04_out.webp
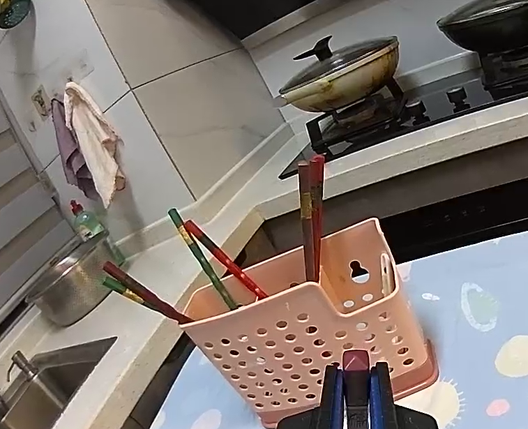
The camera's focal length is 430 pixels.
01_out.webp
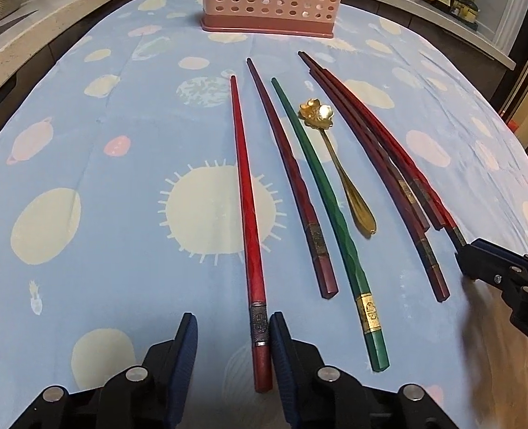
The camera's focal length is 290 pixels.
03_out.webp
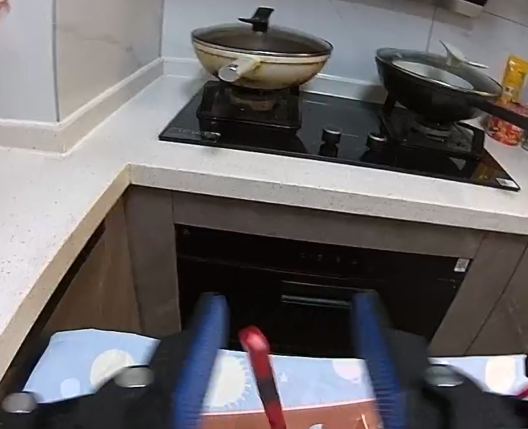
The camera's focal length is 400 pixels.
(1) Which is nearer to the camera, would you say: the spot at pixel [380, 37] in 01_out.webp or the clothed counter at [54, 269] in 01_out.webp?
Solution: clothed counter at [54, 269] in 01_out.webp
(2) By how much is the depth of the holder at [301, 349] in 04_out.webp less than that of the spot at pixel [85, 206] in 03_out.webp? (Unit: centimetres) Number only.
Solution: 19.1
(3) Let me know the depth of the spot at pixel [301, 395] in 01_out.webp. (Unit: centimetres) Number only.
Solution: 6.6
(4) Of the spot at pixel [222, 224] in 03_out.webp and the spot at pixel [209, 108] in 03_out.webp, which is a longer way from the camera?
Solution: spot at pixel [209, 108] in 03_out.webp
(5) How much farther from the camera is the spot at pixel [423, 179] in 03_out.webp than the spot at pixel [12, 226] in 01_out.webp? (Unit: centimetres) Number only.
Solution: 59.2
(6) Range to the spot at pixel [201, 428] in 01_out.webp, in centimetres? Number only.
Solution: 9.3
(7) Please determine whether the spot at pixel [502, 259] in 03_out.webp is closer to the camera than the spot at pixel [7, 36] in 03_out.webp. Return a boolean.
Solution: false
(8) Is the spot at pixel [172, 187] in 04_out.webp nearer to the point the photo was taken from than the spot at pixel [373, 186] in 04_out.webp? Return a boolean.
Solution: false
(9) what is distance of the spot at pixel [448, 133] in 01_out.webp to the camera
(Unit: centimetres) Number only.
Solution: 25.0
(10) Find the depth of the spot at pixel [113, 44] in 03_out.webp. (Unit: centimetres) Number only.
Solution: 78.2
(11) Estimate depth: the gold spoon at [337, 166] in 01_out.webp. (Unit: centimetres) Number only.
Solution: 18.8
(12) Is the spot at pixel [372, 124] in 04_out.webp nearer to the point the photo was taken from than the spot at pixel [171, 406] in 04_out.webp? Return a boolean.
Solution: false
